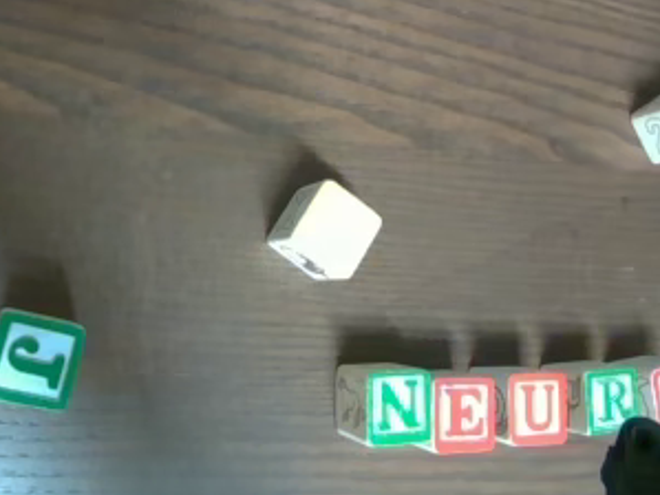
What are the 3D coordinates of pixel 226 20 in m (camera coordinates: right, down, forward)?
(-0.046, -0.100, 0.308)

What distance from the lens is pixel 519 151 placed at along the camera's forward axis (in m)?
0.368

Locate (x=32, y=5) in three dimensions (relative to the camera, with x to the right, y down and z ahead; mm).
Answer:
(-121, -98, 273)

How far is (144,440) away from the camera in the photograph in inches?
11.18

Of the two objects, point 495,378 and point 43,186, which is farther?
point 495,378

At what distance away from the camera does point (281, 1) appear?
1.048 feet

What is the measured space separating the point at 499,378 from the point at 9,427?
7.98 inches

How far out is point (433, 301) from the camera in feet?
1.124

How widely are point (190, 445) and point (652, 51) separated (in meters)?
0.322

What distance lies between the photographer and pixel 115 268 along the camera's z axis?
282mm

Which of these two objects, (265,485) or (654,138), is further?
(654,138)

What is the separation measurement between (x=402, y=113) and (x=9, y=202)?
181 mm

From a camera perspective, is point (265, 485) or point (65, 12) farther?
point (265, 485)

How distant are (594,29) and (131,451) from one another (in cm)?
31.6

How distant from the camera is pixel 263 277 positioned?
1.012ft

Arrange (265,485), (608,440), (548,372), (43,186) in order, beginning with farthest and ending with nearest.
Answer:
1. (608,440)
2. (548,372)
3. (265,485)
4. (43,186)

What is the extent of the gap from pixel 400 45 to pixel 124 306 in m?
0.178

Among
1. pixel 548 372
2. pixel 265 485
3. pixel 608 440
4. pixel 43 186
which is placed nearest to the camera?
pixel 43 186

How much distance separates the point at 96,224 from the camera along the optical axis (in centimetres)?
28.0

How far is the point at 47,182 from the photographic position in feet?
0.895

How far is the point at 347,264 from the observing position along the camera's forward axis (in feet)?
0.960

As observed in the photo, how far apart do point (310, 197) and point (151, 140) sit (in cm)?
7.0

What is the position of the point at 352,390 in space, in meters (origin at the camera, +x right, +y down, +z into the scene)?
(0.008, 0.059, 0.306)
